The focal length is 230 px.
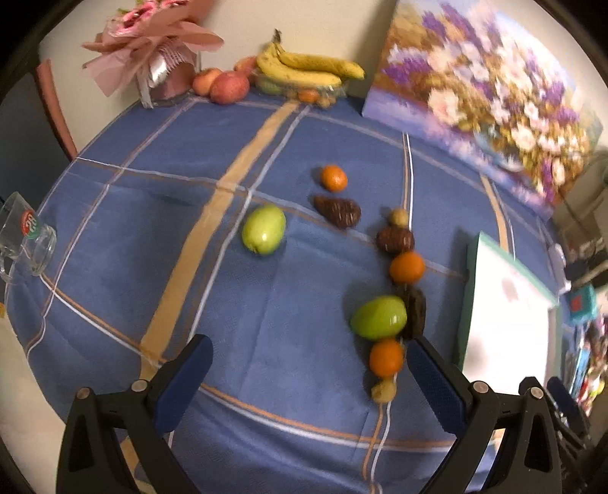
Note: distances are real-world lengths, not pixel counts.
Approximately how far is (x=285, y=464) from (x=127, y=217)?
1.083 ft

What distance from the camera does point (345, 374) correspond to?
0.625ft

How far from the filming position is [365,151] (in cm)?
33.1

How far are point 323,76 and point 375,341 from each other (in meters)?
0.450

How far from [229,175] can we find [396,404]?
1.060 feet

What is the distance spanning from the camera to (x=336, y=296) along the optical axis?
223 millimetres

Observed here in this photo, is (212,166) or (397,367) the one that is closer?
(397,367)

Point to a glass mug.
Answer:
(26,237)

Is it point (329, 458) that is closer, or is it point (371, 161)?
point (329, 458)

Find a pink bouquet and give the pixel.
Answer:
(151, 49)

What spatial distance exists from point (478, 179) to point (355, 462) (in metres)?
0.514

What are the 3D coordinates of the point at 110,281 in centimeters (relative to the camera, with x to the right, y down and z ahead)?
(-22.4, 1.7, 19.5)

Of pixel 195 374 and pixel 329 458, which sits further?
pixel 329 458

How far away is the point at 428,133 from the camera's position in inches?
14.40

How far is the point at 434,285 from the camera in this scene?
24.2 cm

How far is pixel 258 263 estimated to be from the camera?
22.8 centimetres

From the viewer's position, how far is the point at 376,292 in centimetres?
23.0

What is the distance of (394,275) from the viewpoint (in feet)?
0.752

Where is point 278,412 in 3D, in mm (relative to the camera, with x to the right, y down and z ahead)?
(-25, 123, 169)
